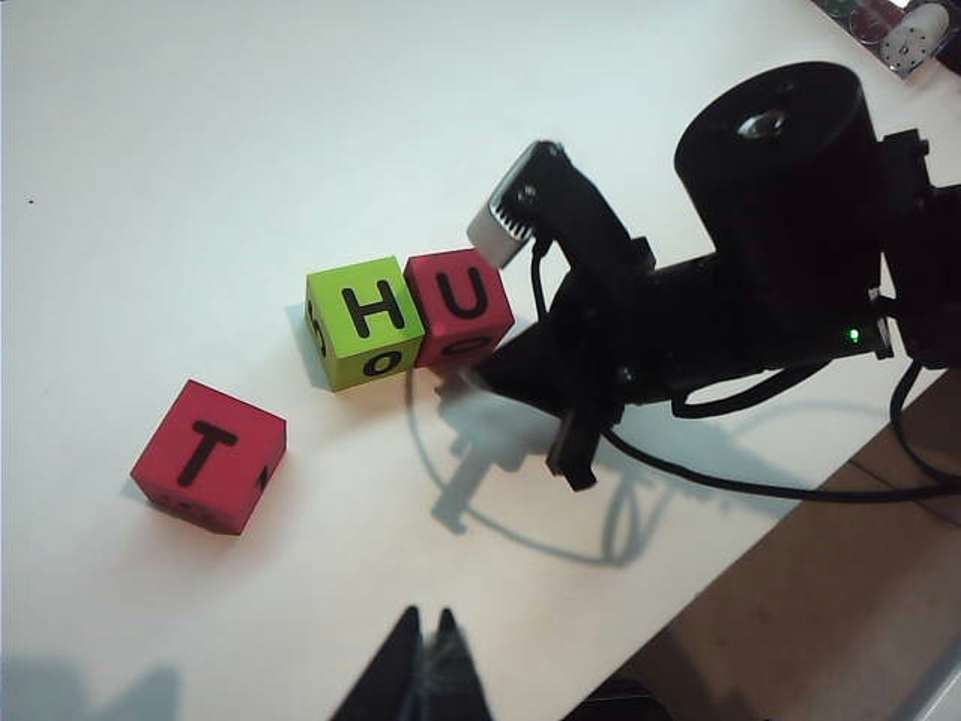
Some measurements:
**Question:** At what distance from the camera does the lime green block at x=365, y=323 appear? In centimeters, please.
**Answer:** 36.4

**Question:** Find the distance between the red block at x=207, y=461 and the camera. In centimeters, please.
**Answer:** 31.5

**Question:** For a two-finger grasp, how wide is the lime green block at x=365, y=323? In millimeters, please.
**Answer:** 60

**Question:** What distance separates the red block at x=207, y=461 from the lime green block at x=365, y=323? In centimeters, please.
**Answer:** 10.4

